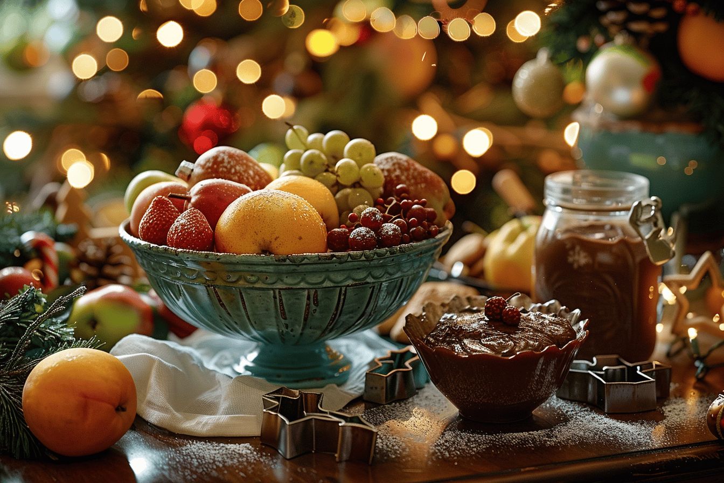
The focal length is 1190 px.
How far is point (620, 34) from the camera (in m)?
1.140
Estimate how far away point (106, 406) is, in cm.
81.5
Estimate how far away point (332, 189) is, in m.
0.970
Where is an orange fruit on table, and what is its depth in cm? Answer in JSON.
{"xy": [79, 402], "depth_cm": 80.7}
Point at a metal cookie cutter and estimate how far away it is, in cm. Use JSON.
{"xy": [616, 384], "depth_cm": 89.5}
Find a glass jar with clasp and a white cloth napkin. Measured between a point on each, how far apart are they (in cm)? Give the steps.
Glass jar with clasp: pixel (604, 257), depth ≈ 98.0 cm
White cloth napkin: pixel (215, 386), depth ≈ 93.9 cm
Difference across the image ≈ 33.2 cm
Depth difference = 98.0 - 93.9 = 4.1 cm
Straight-line distance = √(difference across the image² + depth difference²) = √(33.2² + 4.1²) = 33.5 cm
